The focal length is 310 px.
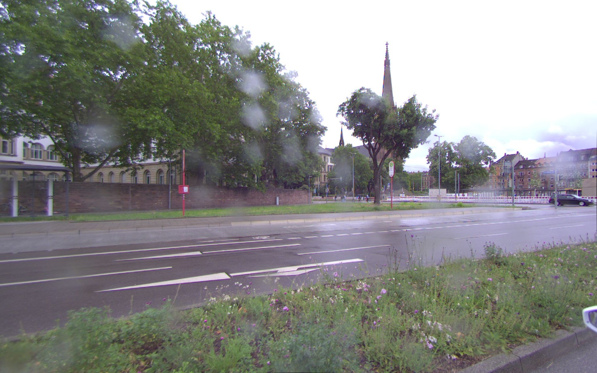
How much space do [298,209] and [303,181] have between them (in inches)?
1542

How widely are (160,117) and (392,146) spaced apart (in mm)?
19979

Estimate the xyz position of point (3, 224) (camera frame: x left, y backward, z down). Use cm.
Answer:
(1245, -1283, 144)

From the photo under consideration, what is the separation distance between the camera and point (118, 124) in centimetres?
2248

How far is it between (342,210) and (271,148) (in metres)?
19.4

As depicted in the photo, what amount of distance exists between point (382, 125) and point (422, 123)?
3.64 meters

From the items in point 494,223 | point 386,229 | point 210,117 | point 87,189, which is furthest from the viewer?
point 210,117

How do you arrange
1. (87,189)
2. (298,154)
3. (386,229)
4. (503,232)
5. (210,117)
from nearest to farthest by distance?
1. (503,232)
2. (386,229)
3. (87,189)
4. (210,117)
5. (298,154)

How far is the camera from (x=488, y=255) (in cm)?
581

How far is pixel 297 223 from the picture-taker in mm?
15773

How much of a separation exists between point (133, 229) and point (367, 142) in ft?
69.1

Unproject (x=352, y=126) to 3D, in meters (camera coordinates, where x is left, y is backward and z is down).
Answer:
(-4.90, -28.92, -5.70)

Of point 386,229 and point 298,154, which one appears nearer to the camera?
point 386,229

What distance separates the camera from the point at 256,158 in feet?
111

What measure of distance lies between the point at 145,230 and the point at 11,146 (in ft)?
159

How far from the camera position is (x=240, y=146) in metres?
33.9

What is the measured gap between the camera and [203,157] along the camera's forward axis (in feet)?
98.9

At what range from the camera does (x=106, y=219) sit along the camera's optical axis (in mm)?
14597

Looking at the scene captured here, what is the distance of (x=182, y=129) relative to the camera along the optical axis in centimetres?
2536

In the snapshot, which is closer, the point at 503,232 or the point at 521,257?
the point at 521,257

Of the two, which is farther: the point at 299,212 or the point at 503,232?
the point at 299,212

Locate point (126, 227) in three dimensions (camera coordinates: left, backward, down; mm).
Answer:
(7341, -12867, 1575)

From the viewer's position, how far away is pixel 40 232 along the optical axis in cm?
1156
